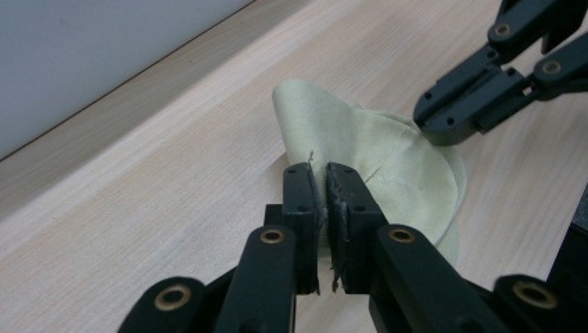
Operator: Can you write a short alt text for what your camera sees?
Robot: Two robot grippers at a piece of cloth on a wood-grain surface.
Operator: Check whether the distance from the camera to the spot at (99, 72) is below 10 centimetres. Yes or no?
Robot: No
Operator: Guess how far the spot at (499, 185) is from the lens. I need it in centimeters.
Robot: 17.0 centimetres
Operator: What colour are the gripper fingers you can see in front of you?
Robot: Black
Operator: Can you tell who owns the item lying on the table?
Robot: No, I can't tell from the photo who owns it.
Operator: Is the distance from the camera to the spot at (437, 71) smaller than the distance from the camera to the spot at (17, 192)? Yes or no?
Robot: No
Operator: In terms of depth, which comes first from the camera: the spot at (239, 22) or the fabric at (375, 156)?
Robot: The fabric at (375, 156)
